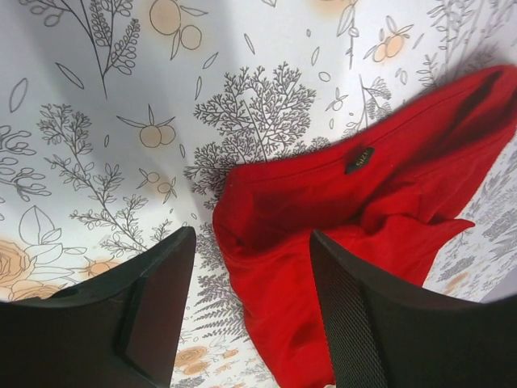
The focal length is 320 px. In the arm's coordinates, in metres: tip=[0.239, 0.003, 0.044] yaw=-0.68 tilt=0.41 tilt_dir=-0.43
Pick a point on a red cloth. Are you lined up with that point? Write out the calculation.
Red cloth: at (390, 210)
Spot straight below the gripper: (232, 202)
Error right in the picture ≈ 0.117 m
Error up in the picture ≈ -0.049 m
Picture right, in the arm's axes = (cos(yaw), sin(yaw)) = (cos(-0.68), sin(-0.68)) = (0.778, -0.629)
Picture up, in the arm's axes = (-sin(yaw), cos(yaw)) = (0.629, 0.778)
Move = error right × picture right + error up × picture up = 0.117 × (0.778, -0.629) + (-0.049) × (0.629, 0.778) = (0.060, -0.112) m
New position = tip + move = (0.239, 0.003) + (0.060, -0.112) = (0.299, -0.109) m
Distance to move = √(0.060² + (-0.112)²) = 0.127 m
Lined up (within 0.02 m)? 0.127 ≥ 0.02, so no
